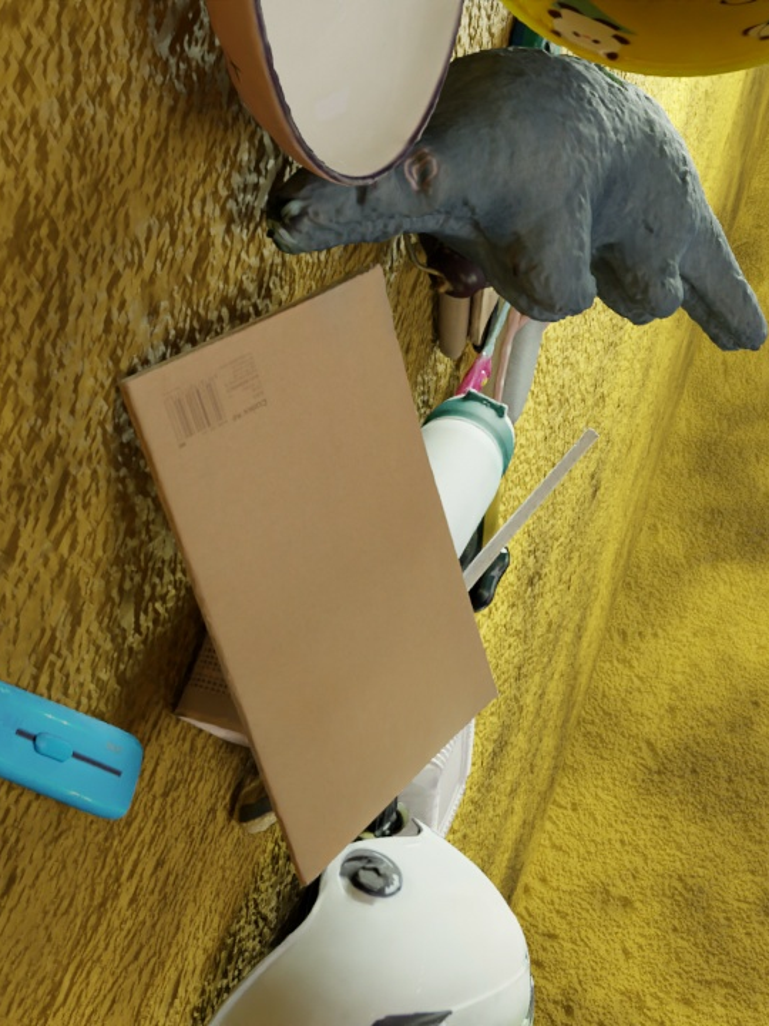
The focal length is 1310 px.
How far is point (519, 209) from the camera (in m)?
0.57
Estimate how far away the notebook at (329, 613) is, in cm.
53.4
